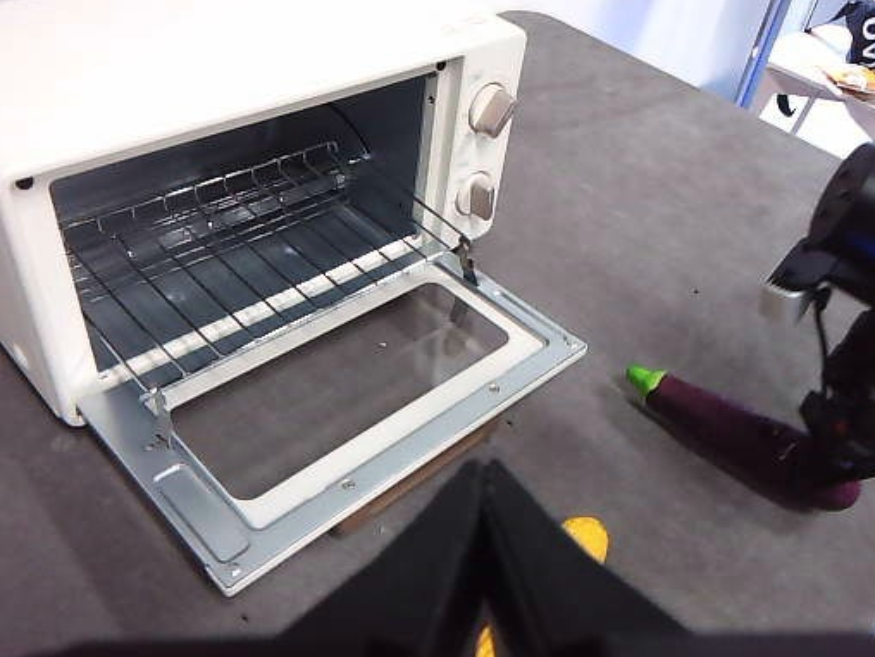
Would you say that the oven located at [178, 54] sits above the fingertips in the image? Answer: yes
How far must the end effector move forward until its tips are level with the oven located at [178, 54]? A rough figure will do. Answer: 38 centimeters
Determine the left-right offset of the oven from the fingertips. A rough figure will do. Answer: 18 centimeters left
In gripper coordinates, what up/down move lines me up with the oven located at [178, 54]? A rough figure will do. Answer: 6 centimeters up
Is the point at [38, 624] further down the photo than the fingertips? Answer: yes
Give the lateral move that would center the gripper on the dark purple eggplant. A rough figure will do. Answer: 17 centimeters right
